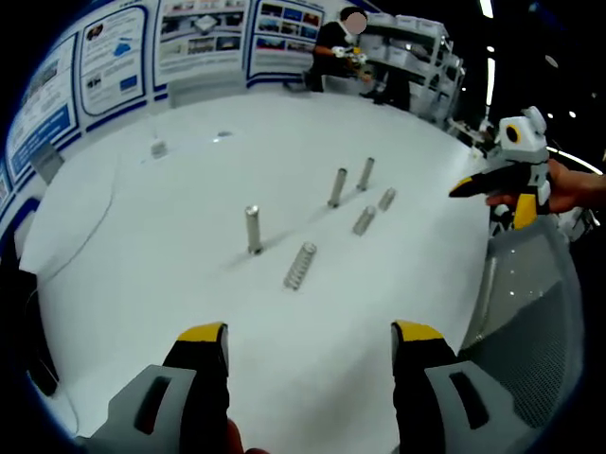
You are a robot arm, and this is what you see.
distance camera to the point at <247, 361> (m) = 0.133
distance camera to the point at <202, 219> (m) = 0.229
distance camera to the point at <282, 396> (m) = 0.117
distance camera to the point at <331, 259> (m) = 0.217
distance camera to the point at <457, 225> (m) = 0.302
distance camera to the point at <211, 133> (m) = 0.421
